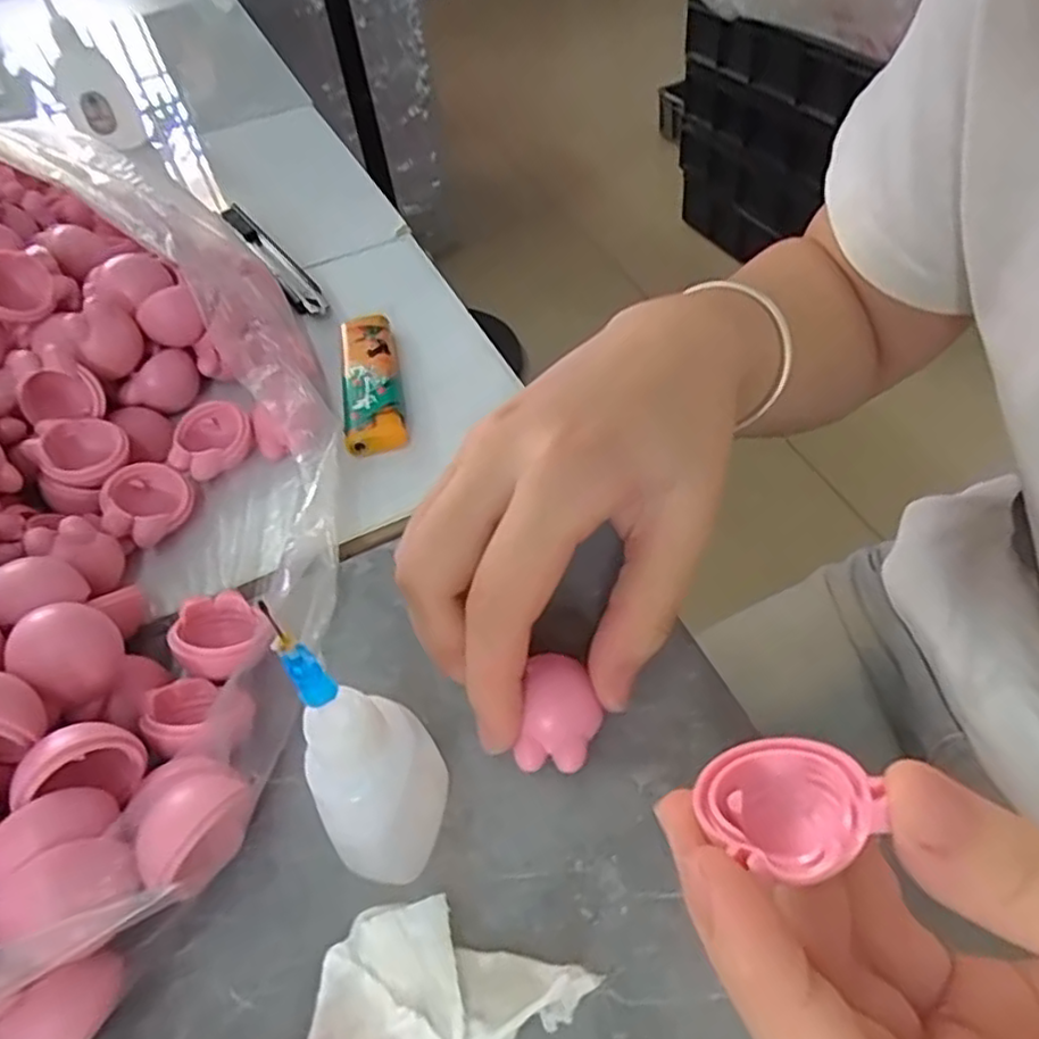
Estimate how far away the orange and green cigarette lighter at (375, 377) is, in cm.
31.5
